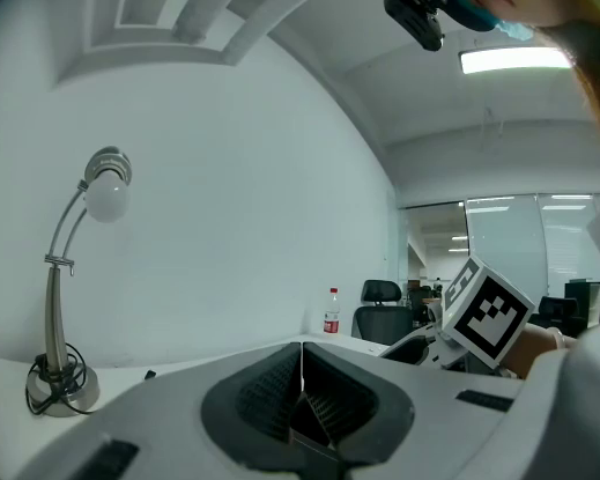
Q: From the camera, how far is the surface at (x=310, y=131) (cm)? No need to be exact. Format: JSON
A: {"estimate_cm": 90}
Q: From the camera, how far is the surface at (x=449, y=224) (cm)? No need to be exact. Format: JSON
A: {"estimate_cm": 351}
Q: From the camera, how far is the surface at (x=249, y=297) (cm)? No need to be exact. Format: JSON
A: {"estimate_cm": 56}
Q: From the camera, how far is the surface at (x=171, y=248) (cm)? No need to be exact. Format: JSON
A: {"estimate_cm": 41}
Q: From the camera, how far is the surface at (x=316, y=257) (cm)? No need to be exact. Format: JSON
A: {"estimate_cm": 84}
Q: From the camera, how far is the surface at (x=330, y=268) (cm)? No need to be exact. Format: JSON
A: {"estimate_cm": 92}
